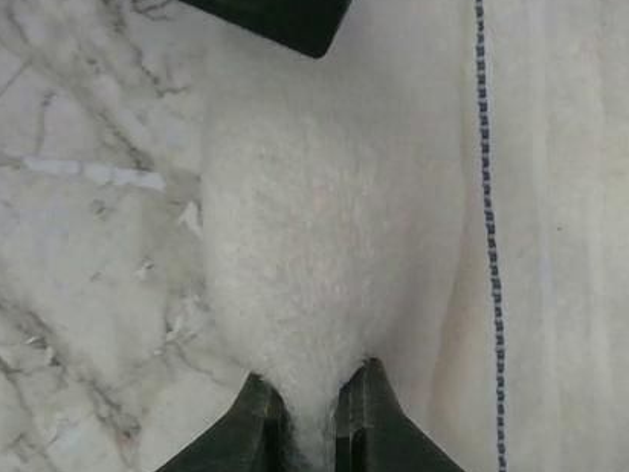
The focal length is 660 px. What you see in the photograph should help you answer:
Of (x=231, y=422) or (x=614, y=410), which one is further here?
(x=614, y=410)

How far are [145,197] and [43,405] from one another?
87mm

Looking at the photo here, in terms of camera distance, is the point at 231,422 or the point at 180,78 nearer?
the point at 231,422

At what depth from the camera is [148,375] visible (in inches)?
9.25

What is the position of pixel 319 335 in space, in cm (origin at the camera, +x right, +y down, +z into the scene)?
(0.1, 1.7, 11.3)

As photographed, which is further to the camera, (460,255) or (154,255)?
(154,255)

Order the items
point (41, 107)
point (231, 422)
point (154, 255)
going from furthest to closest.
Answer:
point (41, 107) > point (154, 255) > point (231, 422)

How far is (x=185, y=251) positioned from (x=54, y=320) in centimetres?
6.0

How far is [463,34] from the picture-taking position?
16.8 cm

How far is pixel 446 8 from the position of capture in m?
0.168

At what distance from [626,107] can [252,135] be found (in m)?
0.101

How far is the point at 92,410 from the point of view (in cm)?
24.1

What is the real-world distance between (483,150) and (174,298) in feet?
0.397

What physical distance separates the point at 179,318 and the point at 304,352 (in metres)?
0.130

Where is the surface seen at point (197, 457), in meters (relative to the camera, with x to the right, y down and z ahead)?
(-0.016, 0.030, 0.087)

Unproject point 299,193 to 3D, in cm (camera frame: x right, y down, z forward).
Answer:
(-0.2, -0.7, 11.4)

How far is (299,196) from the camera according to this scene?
114 millimetres

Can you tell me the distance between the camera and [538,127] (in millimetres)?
167

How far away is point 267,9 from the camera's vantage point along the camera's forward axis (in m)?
0.107

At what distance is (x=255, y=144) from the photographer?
0.114 m

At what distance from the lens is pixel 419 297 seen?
14.1 cm

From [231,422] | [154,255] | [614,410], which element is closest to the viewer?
[231,422]

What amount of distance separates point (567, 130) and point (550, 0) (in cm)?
3.3
